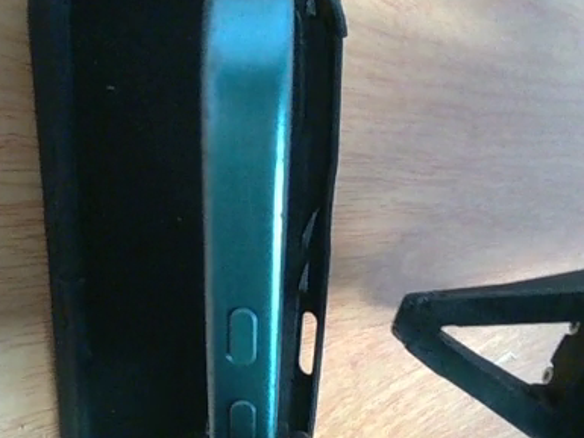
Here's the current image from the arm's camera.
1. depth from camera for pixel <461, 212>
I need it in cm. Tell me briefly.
The depth of pixel <461, 212> is 23.8 centimetres.
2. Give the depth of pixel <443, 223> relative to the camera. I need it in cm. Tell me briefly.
The depth of pixel <443, 223> is 22.9 centimetres.
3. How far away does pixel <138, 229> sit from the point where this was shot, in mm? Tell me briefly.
From the viewpoint of this photo, pixel <138, 229> is 117 millimetres away.
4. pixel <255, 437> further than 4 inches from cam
no
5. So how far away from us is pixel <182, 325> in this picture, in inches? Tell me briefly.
Pixel <182, 325> sits 5.0 inches from the camera.
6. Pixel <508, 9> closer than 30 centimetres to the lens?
yes
